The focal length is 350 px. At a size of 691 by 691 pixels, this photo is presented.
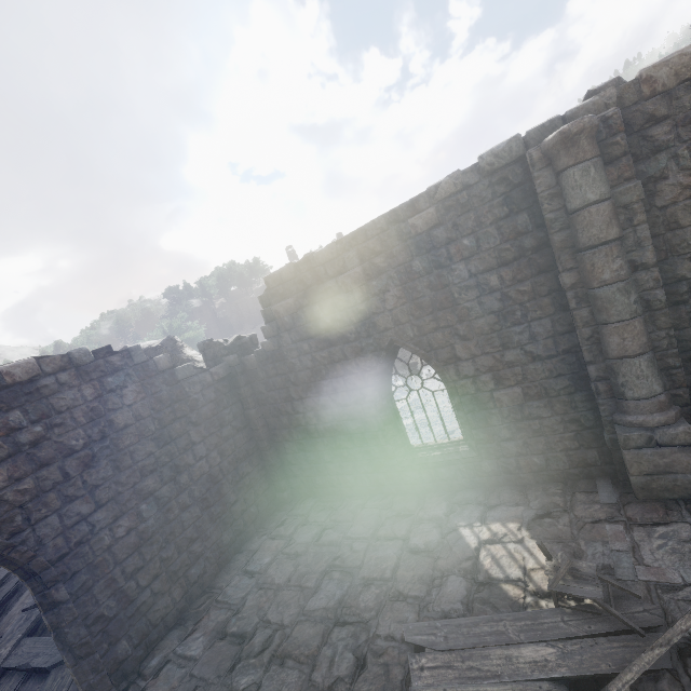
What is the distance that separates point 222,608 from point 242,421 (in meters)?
4.66

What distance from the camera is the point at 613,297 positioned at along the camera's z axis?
18.9 ft

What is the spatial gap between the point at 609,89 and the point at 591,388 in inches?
201

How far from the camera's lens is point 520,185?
6.31m

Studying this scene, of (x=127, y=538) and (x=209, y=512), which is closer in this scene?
(x=127, y=538)

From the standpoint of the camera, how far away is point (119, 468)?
25.2 feet

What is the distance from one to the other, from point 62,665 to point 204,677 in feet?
13.6

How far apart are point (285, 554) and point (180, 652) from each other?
2.69 metres

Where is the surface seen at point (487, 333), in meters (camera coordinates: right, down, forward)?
(3.01, -0.26, 7.33)

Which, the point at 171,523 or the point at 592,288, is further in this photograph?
the point at 171,523

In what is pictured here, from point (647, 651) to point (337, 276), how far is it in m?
7.65

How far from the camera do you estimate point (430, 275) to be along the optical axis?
7480 millimetres

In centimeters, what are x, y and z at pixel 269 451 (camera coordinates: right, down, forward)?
(-241, 336, 1092)

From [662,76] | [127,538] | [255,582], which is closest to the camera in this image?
[662,76]

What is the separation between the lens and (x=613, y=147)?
537 centimetres

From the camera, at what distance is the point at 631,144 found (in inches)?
218

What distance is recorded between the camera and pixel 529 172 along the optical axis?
6.19 metres

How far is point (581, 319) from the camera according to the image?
20.5ft

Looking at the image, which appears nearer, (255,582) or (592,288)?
(592,288)

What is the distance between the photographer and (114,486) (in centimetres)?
753

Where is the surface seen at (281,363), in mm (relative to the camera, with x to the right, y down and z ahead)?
(-1881, 522, 10117)

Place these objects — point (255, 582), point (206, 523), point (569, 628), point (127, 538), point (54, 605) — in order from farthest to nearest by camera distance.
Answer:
1. point (206, 523)
2. point (255, 582)
3. point (127, 538)
4. point (54, 605)
5. point (569, 628)

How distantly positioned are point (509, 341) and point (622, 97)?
430 centimetres
